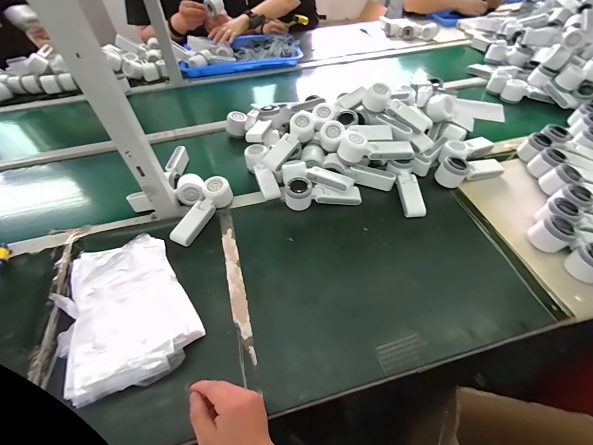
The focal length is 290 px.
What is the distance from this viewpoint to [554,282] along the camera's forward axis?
52.2 cm

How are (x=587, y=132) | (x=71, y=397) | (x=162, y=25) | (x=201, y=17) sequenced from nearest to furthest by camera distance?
(x=71, y=397)
(x=587, y=132)
(x=162, y=25)
(x=201, y=17)

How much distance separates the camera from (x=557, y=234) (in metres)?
0.53

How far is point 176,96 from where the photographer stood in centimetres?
110.1

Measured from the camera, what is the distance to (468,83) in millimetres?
1017

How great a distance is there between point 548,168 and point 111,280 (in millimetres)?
917

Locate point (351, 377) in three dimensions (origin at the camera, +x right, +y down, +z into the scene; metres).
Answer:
(0.091, 0.254, 0.470)

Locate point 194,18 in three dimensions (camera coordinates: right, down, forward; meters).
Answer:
(-0.413, -0.824, 1.159)

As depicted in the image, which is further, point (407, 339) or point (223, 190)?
point (223, 190)

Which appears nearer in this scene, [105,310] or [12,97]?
[105,310]

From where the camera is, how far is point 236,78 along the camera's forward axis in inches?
43.52

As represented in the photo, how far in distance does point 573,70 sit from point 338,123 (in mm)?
738

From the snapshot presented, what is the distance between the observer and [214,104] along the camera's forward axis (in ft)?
3.85

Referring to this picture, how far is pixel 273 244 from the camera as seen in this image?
0.59 metres

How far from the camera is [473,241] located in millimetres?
570

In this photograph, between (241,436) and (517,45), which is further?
(517,45)

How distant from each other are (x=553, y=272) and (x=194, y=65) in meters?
1.24

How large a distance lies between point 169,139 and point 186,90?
36.6cm

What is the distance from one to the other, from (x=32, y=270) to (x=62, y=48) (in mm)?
424

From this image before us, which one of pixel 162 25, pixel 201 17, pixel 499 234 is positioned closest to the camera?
pixel 499 234

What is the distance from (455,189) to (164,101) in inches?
41.57

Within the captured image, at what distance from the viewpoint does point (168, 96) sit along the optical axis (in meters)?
1.09

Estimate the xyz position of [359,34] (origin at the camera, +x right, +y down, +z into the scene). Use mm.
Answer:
(311, -926, 1415)
